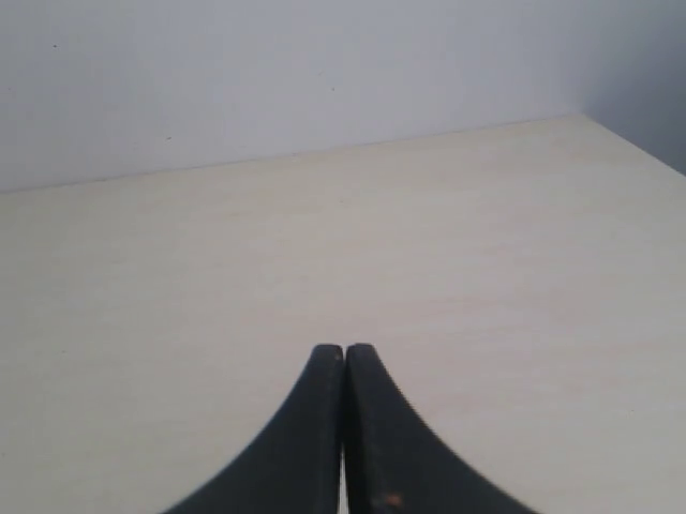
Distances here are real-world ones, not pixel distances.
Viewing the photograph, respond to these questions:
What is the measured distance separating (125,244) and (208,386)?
232 mm

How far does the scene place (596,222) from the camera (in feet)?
1.680

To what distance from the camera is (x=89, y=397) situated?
1.186ft

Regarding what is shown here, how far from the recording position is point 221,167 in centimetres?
68.9

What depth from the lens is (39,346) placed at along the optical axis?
40.7 centimetres

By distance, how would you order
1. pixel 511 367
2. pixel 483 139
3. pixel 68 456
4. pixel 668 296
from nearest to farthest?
1. pixel 68 456
2. pixel 511 367
3. pixel 668 296
4. pixel 483 139

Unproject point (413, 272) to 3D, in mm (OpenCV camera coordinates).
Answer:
(63, 31, 461)

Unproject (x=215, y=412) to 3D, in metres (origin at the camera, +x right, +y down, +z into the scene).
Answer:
(-0.082, 0.115, 0.346)

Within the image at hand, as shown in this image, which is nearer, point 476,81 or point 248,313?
point 248,313

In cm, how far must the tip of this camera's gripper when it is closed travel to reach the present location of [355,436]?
3.0

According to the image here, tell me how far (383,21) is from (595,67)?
0.296 m

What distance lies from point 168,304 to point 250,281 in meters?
0.070

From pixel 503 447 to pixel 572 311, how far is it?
14.3cm

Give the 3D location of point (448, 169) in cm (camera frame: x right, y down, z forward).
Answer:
(12.7, -8.0, 62.9)

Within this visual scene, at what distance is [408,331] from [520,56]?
1.448 ft

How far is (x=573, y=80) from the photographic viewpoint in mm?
705

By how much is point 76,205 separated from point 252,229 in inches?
9.20

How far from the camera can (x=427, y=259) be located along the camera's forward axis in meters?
0.477

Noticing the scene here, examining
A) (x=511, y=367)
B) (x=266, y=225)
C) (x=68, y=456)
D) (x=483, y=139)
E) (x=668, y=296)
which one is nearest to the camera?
(x=68, y=456)

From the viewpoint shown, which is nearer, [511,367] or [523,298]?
[511,367]

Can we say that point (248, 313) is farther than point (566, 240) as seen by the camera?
No

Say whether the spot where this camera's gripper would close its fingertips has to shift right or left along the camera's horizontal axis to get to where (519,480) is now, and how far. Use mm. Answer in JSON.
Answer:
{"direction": "right", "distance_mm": 96}

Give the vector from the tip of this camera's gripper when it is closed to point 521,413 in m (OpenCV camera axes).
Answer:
(0.110, 0.076, 0.210)

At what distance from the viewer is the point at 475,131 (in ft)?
2.362

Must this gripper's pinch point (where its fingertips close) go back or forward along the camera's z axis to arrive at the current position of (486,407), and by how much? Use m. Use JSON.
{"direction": "forward", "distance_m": 0.216}

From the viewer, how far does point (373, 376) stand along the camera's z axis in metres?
0.100

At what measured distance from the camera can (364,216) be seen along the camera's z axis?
0.550 meters
